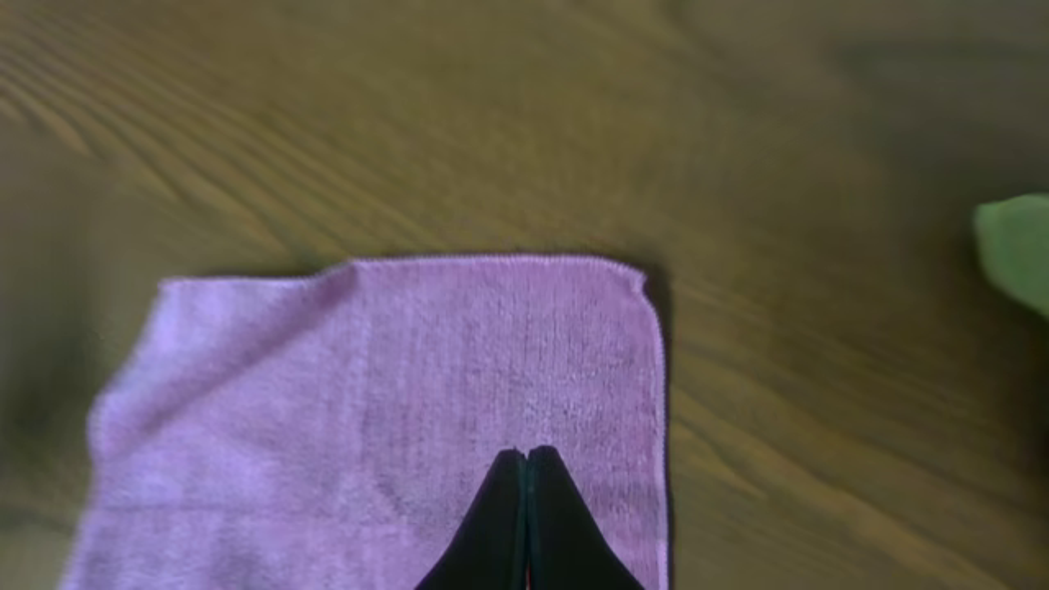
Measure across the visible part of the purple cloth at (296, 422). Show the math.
True size ≈ 32.3 cm
Edges: (90, 422), (664, 422)
Apparent size = 664 − 90 = 574 px
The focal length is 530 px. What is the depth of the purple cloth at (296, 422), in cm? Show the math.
Distance from the camera = focal length × true size ÷ apparent size = 530 × 32.3 ÷ 574 = 29.8 cm
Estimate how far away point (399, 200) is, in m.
0.31
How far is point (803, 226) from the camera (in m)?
0.29
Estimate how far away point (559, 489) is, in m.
0.08
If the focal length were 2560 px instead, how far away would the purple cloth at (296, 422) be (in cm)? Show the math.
Distance from the camera = focal length × true size ÷ apparent size = 2560 × 32.3 ÷ 574 = 144.1 cm
